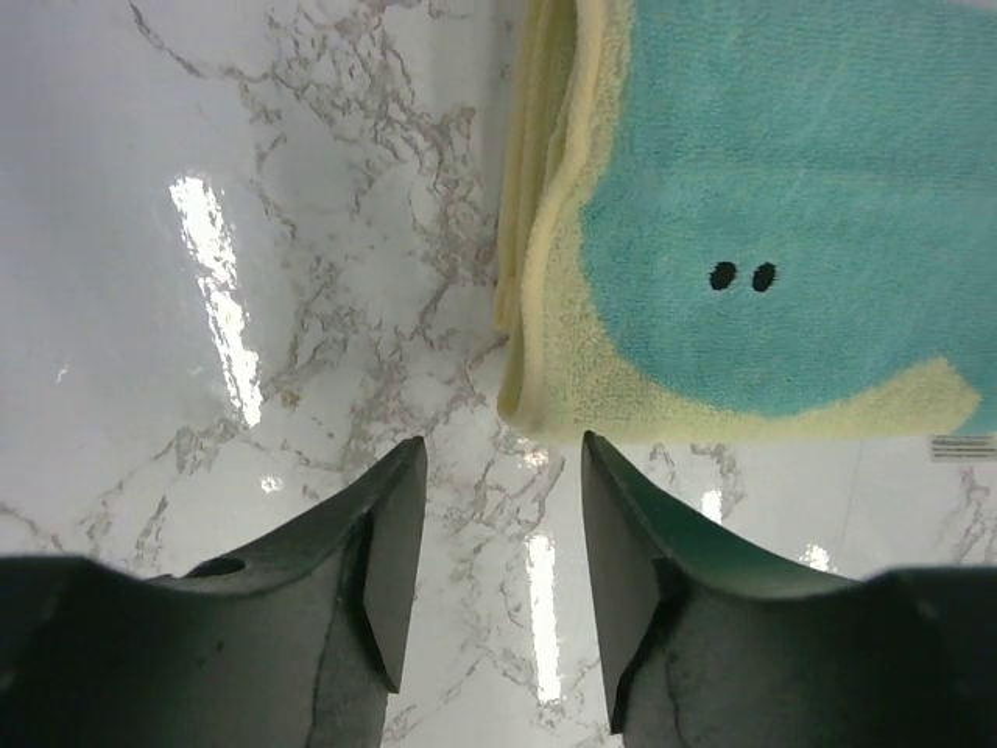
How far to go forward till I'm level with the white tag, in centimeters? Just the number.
5.6

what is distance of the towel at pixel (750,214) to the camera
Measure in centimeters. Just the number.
16.2

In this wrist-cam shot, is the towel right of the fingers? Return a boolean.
true

